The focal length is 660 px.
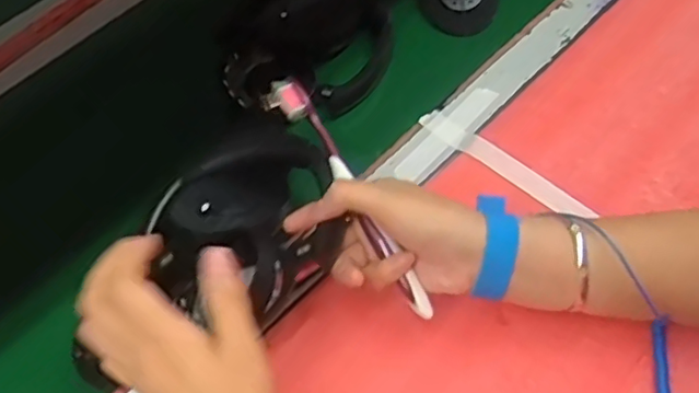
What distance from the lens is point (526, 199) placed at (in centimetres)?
50.1

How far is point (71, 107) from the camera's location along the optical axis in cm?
61.0

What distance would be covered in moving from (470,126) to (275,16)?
199 millimetres

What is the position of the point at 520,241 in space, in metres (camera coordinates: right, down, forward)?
(0.103, 0.027, 0.397)

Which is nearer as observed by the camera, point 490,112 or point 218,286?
point 218,286

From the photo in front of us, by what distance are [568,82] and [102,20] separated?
0.425 meters

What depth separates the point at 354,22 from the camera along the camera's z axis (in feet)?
1.866

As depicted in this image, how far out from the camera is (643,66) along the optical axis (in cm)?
56.3

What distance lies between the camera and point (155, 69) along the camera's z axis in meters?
0.608

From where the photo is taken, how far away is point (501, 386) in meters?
0.433

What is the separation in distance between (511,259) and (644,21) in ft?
1.064

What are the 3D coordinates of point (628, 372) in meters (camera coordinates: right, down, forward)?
(0.183, 0.116, 0.432)

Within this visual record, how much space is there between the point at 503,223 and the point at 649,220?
95 millimetres

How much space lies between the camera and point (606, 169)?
520 mm

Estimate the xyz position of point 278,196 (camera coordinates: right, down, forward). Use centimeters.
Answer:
(-5.6, 0.0, 51.6)

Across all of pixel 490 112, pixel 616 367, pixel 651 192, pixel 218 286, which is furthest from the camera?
pixel 490 112

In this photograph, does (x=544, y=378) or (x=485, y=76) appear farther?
(x=485, y=76)

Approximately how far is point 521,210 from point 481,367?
12.7cm

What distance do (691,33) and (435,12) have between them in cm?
22.1

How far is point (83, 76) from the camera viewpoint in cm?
60.8

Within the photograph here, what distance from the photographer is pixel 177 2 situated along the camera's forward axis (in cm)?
60.0

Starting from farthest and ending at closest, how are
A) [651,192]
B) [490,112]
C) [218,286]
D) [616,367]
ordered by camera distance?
[490,112] → [651,192] → [616,367] → [218,286]

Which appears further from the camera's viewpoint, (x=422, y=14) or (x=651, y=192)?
(x=422, y=14)
